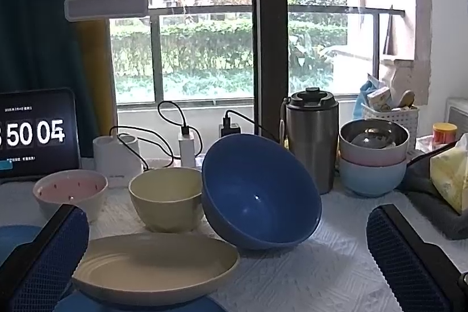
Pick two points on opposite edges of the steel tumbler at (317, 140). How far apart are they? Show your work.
Actual span ≈ 7.8 cm
Edges: (287, 140), (337, 140)
Apparent span = 337 − 287 = 50 px
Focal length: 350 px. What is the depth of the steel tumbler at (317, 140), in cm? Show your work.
Depth = focal length × actual span ÷ apparent span = 350 × 7.8 ÷ 50 = 54.6 cm
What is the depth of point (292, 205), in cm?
45.3
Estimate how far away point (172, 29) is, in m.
2.139
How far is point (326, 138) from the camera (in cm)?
52.4
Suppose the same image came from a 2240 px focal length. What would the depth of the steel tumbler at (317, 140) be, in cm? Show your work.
Depth = focal length × actual span ÷ apparent span = 2240 × 7.8 ÷ 50 = 349.4 cm
